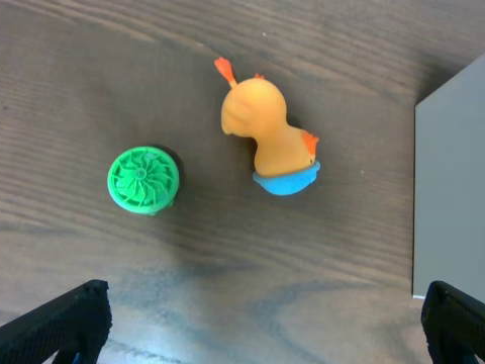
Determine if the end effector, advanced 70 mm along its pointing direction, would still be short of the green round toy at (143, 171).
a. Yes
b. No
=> a
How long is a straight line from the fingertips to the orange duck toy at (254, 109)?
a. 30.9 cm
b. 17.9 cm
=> b
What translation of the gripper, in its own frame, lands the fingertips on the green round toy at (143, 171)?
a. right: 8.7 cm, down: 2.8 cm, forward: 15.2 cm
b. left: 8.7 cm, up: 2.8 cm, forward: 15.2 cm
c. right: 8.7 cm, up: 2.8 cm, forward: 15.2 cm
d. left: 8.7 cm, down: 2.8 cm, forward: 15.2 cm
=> d
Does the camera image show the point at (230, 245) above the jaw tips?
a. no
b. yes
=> b
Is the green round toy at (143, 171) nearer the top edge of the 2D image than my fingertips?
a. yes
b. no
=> a
